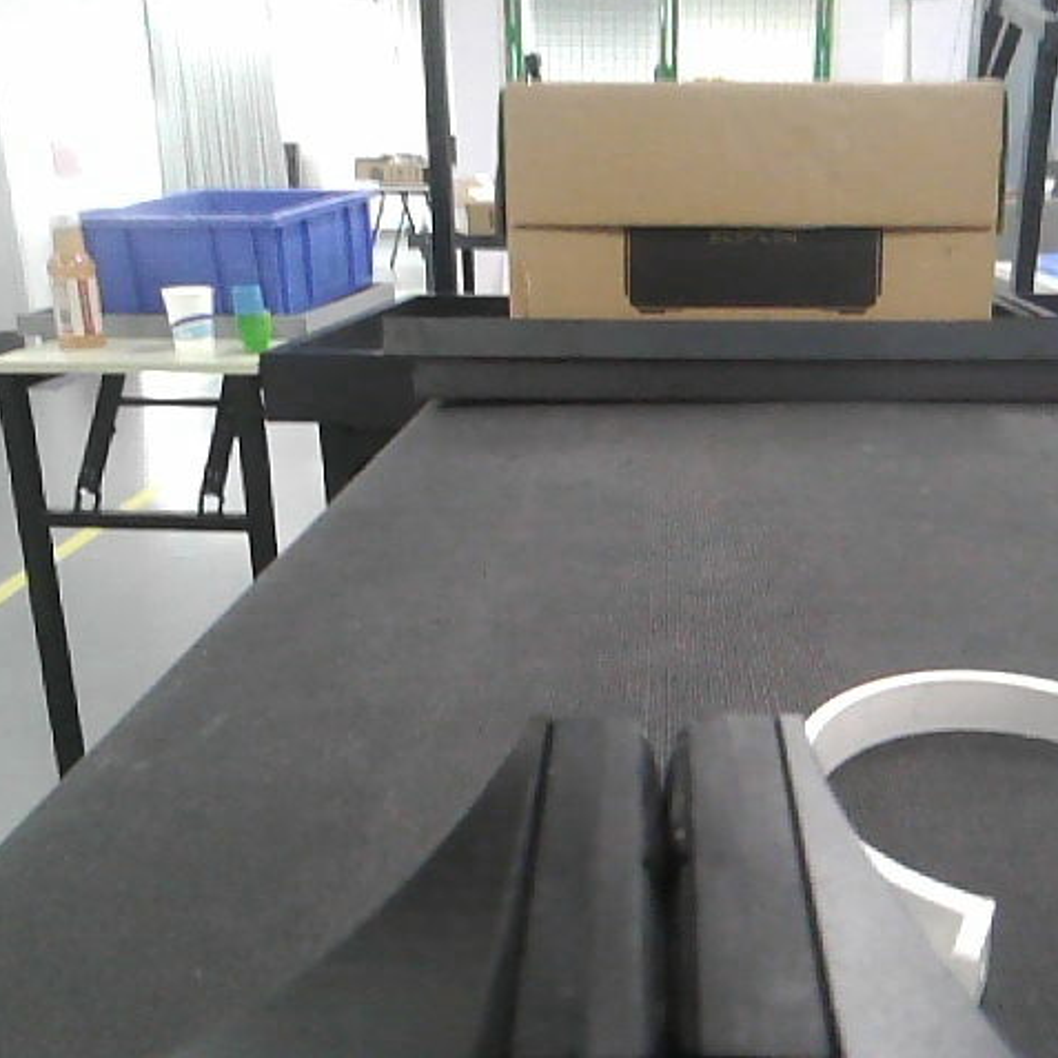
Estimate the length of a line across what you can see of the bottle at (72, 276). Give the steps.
True span: about 16.5 cm
Edge pixels: (65, 218), (81, 341)
Span in pixels = sqrt((81 - 65)^2 + (341 - 218)^2) = 124 px
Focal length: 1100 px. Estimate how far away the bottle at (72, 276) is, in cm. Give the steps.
Depth = focal length * true span / span in pixels = 1100 * 16.5 / 124 = 146.4 cm
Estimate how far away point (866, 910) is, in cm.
8.3
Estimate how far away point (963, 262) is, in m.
1.026
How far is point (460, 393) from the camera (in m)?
1.040
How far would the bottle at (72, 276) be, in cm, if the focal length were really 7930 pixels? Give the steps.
Depth = focal length * true span / span in pixels = 7930 * 16.5 / 124 = 1055.2 cm
